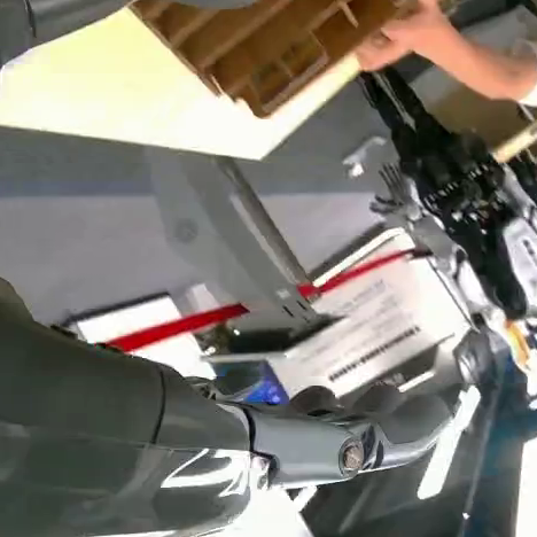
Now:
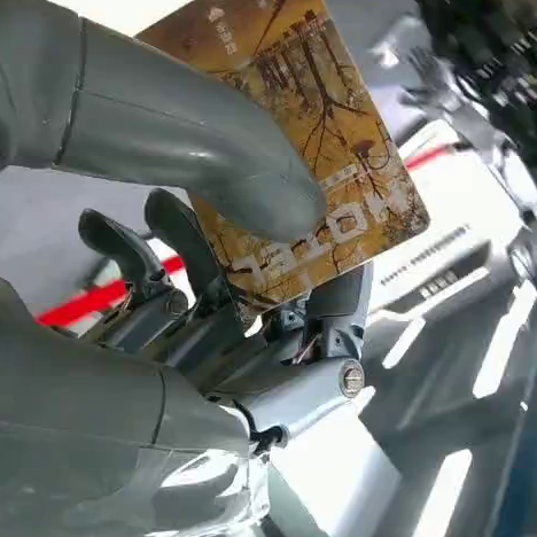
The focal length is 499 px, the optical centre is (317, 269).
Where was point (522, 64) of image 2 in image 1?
[475, 189]
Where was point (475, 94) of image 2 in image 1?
[435, 209]
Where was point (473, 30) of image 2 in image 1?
[436, 157]
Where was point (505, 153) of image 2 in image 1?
[460, 262]
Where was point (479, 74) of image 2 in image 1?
[439, 193]
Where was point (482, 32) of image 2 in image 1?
[444, 160]
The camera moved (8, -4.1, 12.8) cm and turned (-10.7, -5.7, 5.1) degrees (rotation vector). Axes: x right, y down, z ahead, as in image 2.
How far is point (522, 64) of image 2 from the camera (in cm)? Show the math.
Match in image 1: (475, 189)
Lens distortion: small
With the camera's turn undone = (475, 189) rotated by (10.7, 5.7, -5.1) degrees = (529, 66)
Parallax in x = 529 − 522 = 7 px, too small to triangulate
Depth ≈ 184.4 cm
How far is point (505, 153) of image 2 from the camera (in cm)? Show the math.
Match in image 1: (460, 262)
Lens distortion: small
With the camera's turn undone = (460, 262) rotated by (10.7, 5.7, -5.1) degrees = (514, 150)
Parallax in x = 514 − 505 = 9 px, too small to triangulate
Depth ≈ 180.9 cm
